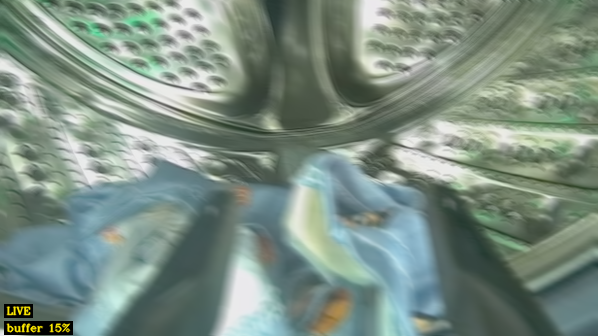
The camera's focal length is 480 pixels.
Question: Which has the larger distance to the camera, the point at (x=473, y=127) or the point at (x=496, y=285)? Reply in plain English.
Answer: Depth comparison of the point at (x=473, y=127) and the point at (x=496, y=285): the farther is the point at (x=473, y=127).

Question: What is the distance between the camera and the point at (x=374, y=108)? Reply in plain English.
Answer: The z-distance from the camera to the point at (x=374, y=108) is 41.3 centimeters.

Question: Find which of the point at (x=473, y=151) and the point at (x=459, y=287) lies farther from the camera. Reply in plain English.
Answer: In terms of distance to the camera, between the point at (x=473, y=151) and the point at (x=459, y=287) the larger belongs to the point at (x=473, y=151).

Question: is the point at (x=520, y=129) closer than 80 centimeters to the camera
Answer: yes

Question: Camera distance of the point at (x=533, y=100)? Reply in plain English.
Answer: The point at (x=533, y=100) has a depth from the camera of 32.0 centimeters.

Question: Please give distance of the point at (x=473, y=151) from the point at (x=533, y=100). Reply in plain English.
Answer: The real-world distance between the point at (x=473, y=151) and the point at (x=533, y=100) is approximately 5.5 centimeters.

